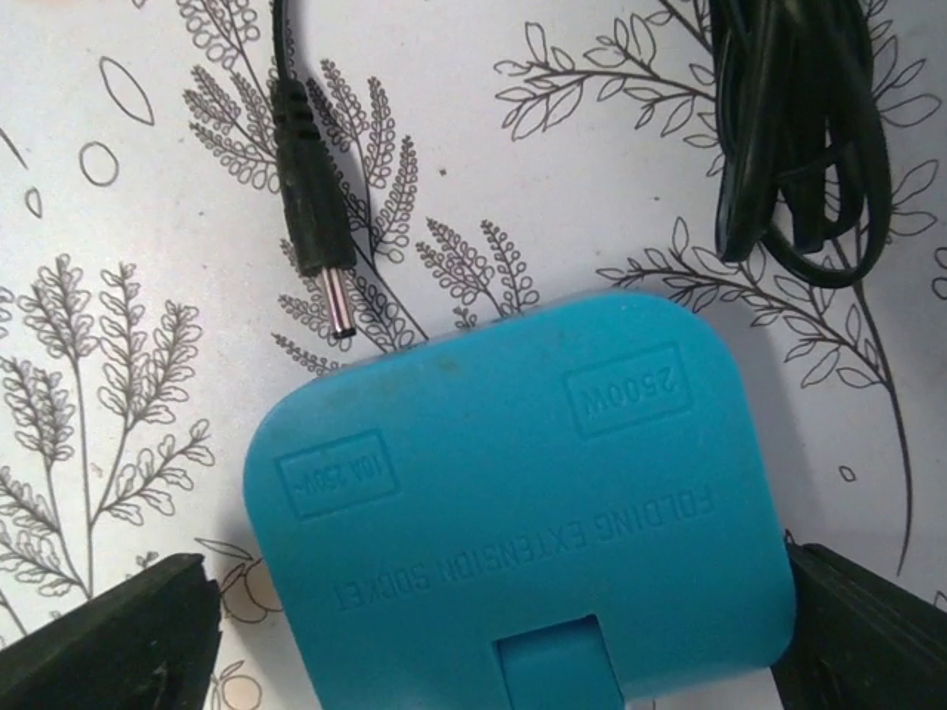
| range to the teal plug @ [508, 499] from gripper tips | 0.9 inches |
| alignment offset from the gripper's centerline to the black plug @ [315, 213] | 1.0 inches left / 2.1 inches up |
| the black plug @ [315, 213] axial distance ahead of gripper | 0.5 inches |
